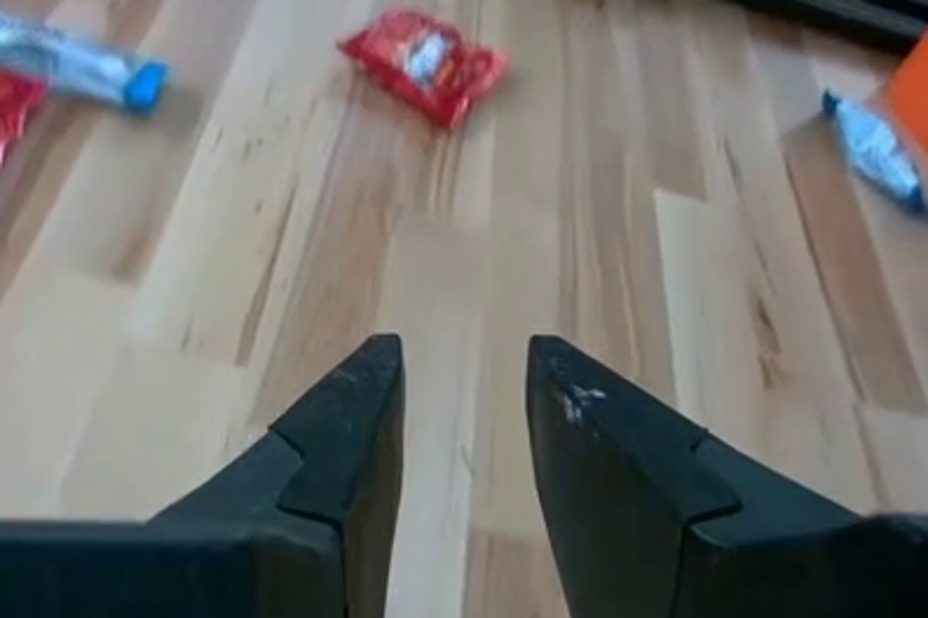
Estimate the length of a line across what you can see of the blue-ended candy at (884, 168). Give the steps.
Actual span ~ 7.7 cm
Edge pixels: (843, 98), (910, 211)
Apparent span = sqrt((910 - 843)**2 + (211 - 98)**2) = 131 px
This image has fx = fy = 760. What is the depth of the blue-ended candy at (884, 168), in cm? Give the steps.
Distance from the camera = focal length * actual span / apparent span = 760 * 7.7 / 131 = 44.7 cm
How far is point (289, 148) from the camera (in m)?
0.347
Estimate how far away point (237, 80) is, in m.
0.364
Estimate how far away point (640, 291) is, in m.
0.351
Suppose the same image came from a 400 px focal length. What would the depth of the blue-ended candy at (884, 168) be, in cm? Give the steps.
Distance from the camera = focal length * actual span / apparent span = 400 * 7.7 / 131 = 23.5 cm
